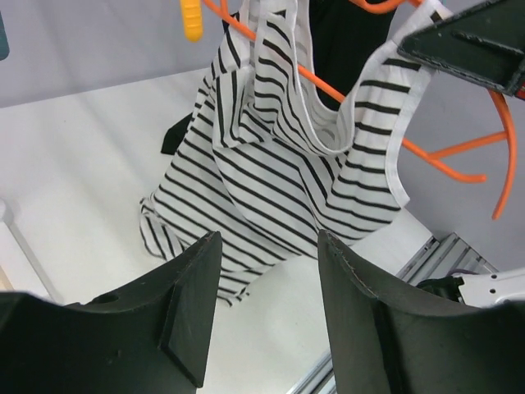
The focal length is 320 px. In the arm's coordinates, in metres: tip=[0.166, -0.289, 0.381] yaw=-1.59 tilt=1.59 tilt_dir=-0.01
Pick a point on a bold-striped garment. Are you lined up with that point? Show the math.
Bold-striped garment: pixel (271, 167)
Going straight down, the gripper lands at: (190, 389)
Error right in the picture ≈ 0.035 m
Error up in the picture ≈ 0.174 m
Picture right, in the arm's axes = (cos(yaw), sin(yaw)) = (cos(-1.59), sin(-1.59)) = (-0.019, -1.000)
Picture up, in the arm's axes = (-sin(yaw), cos(yaw)) = (1.000, -0.019)
Move = error right · picture right + error up · picture up = 0.035 · (-0.019, -1.000) + 0.174 · (1.000, -0.019) = (0.173, -0.038) m
New position = tip + move = (0.166, -0.289) + (0.173, -0.038) = (0.339, -0.327) m
Distance to move = √(0.173² + (-0.038)²) = 0.177 m
Lined up (within 0.02 m)? 0.177 ≥ 0.02, so no
